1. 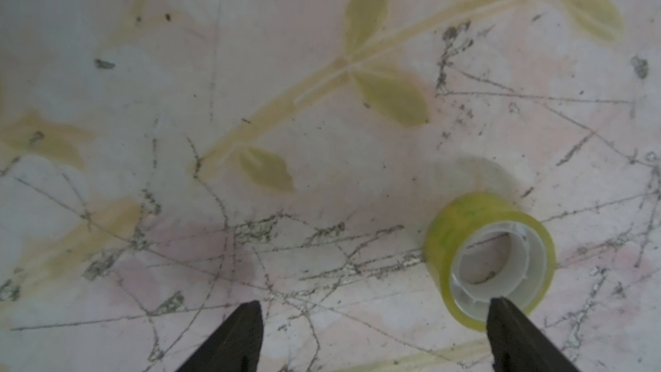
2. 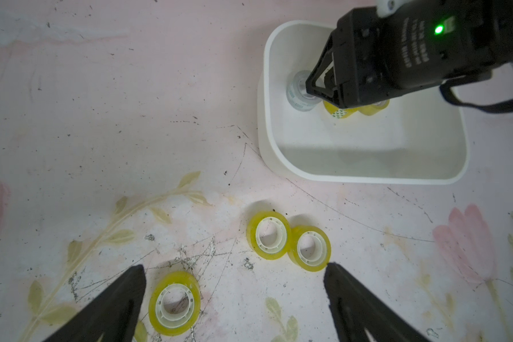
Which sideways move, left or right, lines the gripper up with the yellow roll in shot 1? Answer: right
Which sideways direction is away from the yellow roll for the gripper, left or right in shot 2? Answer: right
